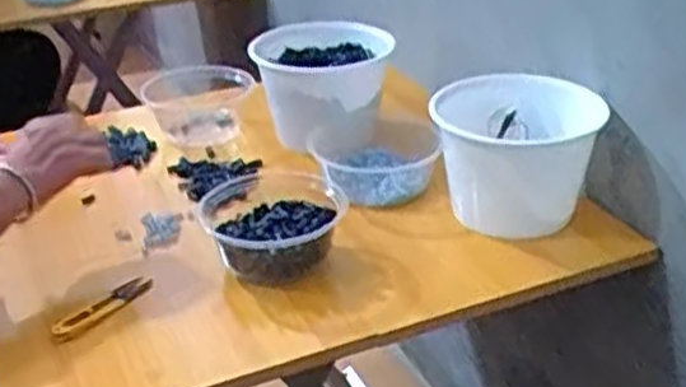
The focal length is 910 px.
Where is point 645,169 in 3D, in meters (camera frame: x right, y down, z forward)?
(0.303, -0.023, 0.902)

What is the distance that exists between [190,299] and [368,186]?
0.828 ft

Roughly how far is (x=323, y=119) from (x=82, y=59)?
4.432 ft

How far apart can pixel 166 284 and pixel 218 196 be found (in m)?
0.121

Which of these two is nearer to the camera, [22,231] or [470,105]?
[470,105]

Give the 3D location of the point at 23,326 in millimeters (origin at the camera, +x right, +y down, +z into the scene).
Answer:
(-316, 132, 896)

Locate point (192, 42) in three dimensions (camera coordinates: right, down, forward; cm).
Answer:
(-41.7, -41.9, 253.5)

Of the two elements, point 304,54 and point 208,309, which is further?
point 304,54

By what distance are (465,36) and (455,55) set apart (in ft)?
0.113

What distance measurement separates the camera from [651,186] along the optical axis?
90.2 cm

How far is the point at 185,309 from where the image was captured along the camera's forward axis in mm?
844

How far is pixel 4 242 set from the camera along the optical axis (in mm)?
1063

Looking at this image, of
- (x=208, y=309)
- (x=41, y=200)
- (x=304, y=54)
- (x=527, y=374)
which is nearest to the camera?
(x=208, y=309)

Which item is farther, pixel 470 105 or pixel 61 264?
pixel 61 264

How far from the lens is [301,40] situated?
1.095 m

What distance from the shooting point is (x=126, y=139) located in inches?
47.68

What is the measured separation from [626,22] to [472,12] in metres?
0.406

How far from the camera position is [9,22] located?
1.796m

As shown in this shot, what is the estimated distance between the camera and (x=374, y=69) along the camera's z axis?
104.0cm

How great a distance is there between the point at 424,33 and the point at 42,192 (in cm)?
57.5

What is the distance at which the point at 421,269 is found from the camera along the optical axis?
2.793ft

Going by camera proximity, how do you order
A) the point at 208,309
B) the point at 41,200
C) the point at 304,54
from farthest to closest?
1. the point at 304,54
2. the point at 41,200
3. the point at 208,309

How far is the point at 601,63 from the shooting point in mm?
888
